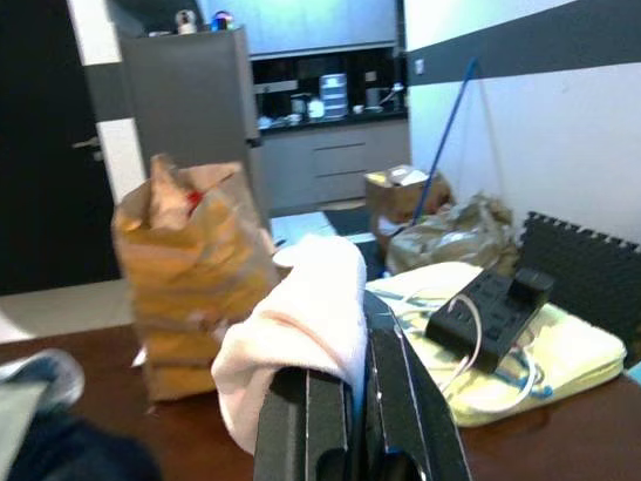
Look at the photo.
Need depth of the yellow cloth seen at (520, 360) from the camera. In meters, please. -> 0.57
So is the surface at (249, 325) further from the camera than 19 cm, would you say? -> No.
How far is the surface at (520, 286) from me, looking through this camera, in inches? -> 24
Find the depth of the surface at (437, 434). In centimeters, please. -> 7
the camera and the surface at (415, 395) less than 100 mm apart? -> Yes.
